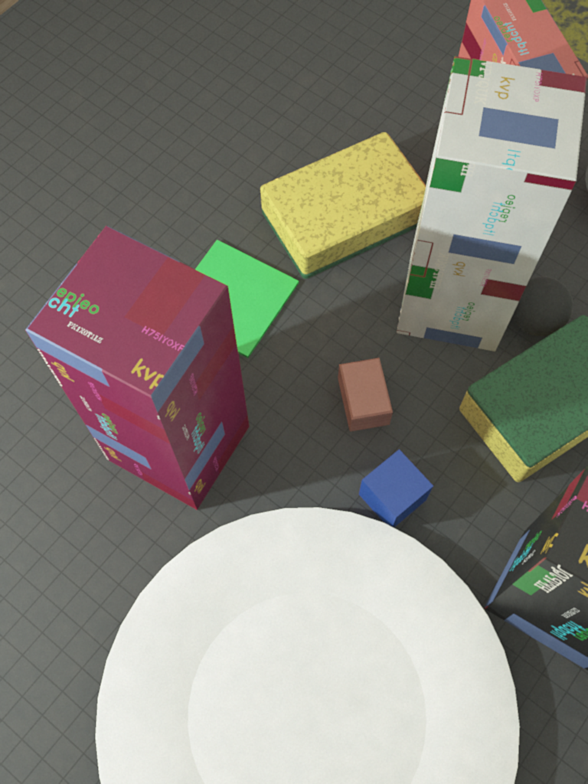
Identify the one closer to the camera: the box at (490, 198) or the block at (364, 394). Answer in a sentence. -> Depth-wise, of the box at (490, 198) and the block at (364, 394), the nearer is the box.
At what distance from the camera does pixel (524, 549) appear? A rough figure will do. Answer in a sentence. -> The depth of pixel (524, 549) is 518 mm.
The sponge at (344, 204) and pixel (219, 625): which is further from the camera? Answer in a sentence. -> Of the sponge at (344, 204) and pixel (219, 625), the one farther from the camera is the sponge at (344, 204).
Report the point-to-point distance between the block at (364, 394) and the box at (490, 198). A rough figure will do. Answer in a sentence. -> The Euclidean distance from the block at (364, 394) to the box at (490, 198) measures 170 mm.
closest to cam between pixel (116, 421) and pixel (374, 504)? Answer in a sentence. -> When pixel (116, 421) and pixel (374, 504) are compared by distance to the camera, the closer is pixel (116, 421).
distance from camera to pixel (30, 691)? A rough figure will do. Answer in a sentence. -> The range from the camera to pixel (30, 691) is 536 mm.
Estimate the distance between the camera and pixel (275, 643). A rough figure will do. Answer in a sentence. -> Pixel (275, 643) appears at a camera distance of 543 mm.
Tell me how far it is between pixel (116, 421) and the sponge at (344, 204). A rough figure will do. Answer in a sentence. -> The Euclidean distance from pixel (116, 421) to the sponge at (344, 204) measures 263 mm.
